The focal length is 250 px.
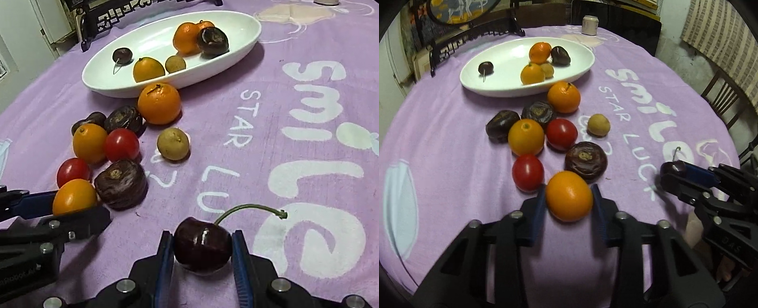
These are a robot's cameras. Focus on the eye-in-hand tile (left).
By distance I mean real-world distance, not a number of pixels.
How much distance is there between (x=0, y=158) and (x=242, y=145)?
34.2 cm

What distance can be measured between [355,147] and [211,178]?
0.368ft

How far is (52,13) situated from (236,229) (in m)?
1.746

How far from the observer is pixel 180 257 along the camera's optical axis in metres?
0.112

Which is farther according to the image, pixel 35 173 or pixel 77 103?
pixel 77 103

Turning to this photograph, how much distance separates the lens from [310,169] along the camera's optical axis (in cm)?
15.6

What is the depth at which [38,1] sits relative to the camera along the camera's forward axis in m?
1.121

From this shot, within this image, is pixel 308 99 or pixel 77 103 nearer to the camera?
pixel 308 99

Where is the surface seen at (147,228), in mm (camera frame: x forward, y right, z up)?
(159, -28, -49)

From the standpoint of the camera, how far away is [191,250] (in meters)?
0.108

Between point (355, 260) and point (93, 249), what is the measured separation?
0.167 m

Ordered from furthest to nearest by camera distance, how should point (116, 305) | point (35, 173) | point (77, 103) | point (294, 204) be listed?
point (77, 103) > point (35, 173) > point (294, 204) > point (116, 305)

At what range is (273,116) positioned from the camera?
20.5 centimetres

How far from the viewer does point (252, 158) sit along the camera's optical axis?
0.177m

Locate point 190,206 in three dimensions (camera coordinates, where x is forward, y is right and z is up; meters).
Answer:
(0.163, 0.001, -0.035)

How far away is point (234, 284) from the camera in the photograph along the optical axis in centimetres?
11.6

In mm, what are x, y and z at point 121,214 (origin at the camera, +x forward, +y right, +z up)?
(173, -50, -43)

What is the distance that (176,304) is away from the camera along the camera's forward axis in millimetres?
115

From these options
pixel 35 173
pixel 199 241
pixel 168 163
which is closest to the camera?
pixel 199 241

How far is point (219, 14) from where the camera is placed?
0.372 m

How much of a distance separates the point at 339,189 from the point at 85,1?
72.6cm

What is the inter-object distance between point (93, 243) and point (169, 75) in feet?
0.532

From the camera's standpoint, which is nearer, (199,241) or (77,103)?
(199,241)
